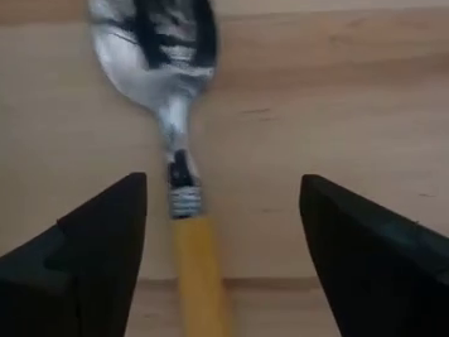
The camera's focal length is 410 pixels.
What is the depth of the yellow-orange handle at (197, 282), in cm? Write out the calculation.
Physical span ≈ 1.5 cm
Edge pixels: (180, 284), (221, 280)
Span in pixels = √((221 - 180)² + (284 - 280)²) = 41 px
Distance = focal length · physical span / span in pixels = 410 · 1.5 / 41 = 15.0 cm
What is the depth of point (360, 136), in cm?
15.2
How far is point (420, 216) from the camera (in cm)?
15.1
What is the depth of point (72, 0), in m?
0.15
